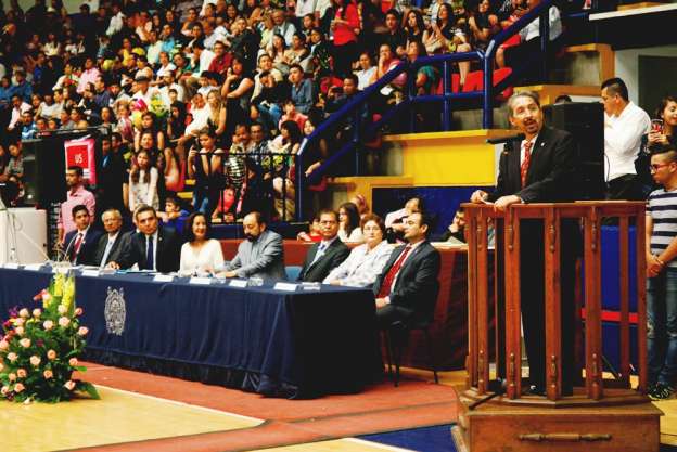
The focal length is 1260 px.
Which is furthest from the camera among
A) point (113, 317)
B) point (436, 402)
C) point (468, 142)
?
point (468, 142)

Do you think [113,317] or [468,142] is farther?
[468,142]

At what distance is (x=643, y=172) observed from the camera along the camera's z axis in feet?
32.4

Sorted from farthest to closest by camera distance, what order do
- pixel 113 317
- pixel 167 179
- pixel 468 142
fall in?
pixel 167 179, pixel 468 142, pixel 113 317

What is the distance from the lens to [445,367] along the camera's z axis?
977 centimetres

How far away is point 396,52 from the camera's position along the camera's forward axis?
14461 mm

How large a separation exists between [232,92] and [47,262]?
16.2 feet

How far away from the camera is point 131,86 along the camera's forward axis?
18641mm

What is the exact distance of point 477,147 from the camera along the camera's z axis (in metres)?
12.8

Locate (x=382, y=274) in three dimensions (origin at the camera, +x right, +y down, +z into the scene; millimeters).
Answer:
(335, 373, 9602)

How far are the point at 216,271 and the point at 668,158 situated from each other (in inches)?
169

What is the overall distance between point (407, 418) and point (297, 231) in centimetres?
630

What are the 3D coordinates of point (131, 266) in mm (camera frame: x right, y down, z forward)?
(-1914, 372, 11656)

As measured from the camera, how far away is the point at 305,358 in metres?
8.49

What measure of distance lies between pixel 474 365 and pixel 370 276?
357cm

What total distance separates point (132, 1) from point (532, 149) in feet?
55.0

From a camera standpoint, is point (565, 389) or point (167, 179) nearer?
point (565, 389)

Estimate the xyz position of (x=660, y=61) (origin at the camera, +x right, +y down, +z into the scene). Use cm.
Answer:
(329, -169, 1287)

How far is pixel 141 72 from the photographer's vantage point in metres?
18.0

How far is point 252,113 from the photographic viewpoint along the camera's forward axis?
15.4m

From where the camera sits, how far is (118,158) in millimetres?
15758

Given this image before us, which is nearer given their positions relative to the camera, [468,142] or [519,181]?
[519,181]

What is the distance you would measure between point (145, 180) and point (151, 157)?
0.28 metres
